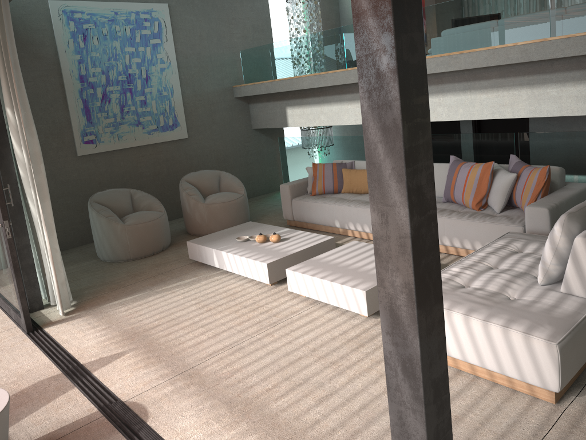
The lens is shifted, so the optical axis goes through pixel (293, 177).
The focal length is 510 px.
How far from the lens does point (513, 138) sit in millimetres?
5983

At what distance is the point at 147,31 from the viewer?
7484 millimetres

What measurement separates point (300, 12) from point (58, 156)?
464 centimetres

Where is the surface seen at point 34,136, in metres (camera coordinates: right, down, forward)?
(-2.26, -0.36, 4.42)

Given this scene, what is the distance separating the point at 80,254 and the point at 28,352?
106 inches

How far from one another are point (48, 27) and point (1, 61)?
2.47 metres

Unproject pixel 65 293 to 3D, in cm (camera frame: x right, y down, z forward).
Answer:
(-210, 107, 466)

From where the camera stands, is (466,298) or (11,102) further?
(11,102)

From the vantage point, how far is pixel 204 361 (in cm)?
349

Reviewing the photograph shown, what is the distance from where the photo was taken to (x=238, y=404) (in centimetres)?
295

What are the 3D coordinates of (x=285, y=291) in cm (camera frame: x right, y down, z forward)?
(-7, 102, 455)

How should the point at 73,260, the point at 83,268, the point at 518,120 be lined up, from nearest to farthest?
the point at 83,268 < the point at 73,260 < the point at 518,120

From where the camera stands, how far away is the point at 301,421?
2726 mm

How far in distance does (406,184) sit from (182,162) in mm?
7075

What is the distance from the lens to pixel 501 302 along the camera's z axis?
2983 millimetres

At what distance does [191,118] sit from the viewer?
26.5 ft

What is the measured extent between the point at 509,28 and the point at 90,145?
215 inches

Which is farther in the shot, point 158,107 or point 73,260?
point 158,107

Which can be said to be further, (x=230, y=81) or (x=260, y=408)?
(x=230, y=81)

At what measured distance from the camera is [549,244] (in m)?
3.07

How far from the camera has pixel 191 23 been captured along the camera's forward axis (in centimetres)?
799

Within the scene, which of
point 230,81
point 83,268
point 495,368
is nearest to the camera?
point 495,368

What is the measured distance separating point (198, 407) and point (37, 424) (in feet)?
3.21
